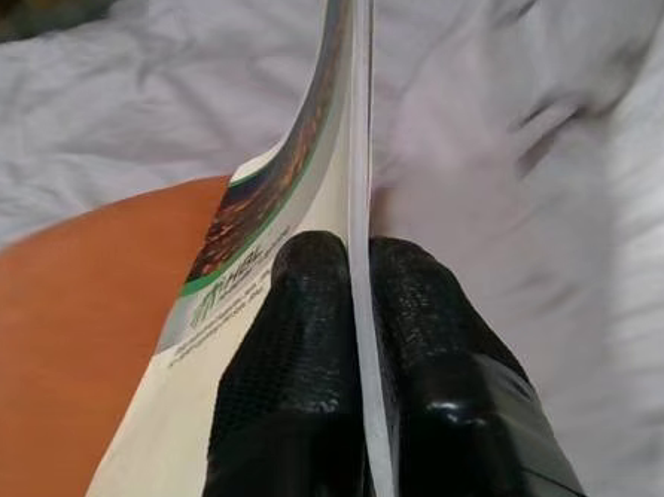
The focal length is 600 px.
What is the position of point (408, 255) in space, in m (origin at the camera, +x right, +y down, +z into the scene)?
(0.011, 0.001, 0.085)

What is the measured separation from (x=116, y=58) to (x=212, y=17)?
136mm

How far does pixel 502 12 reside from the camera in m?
0.44

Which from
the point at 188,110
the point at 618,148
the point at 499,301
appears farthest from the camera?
the point at 188,110

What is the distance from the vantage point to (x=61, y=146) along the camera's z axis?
657 millimetres

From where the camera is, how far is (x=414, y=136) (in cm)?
37.0

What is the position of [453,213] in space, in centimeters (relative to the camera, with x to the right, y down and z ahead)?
(6.7, -2.0, 33.6)

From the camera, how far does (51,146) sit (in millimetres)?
661

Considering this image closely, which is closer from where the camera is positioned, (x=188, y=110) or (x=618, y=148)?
(x=618, y=148)

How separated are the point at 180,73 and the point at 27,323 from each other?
1.449 feet

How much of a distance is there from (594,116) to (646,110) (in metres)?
0.08

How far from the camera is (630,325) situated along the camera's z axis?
1.221ft

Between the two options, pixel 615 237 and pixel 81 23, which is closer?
pixel 615 237

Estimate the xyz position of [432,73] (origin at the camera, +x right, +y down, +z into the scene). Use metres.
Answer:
(0.066, -0.114, 0.391)

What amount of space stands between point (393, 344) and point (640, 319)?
0.35m

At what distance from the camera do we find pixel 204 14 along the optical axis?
2.592 feet

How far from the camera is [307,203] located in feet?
0.55

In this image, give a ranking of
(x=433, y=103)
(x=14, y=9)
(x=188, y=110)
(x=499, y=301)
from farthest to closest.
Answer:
1. (x=14, y=9)
2. (x=188, y=110)
3. (x=433, y=103)
4. (x=499, y=301)

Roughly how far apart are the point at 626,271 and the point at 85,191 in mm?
479

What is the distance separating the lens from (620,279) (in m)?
0.40

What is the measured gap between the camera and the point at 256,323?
0.245 feet

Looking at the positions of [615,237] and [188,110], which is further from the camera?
[188,110]

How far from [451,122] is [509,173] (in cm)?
4.7
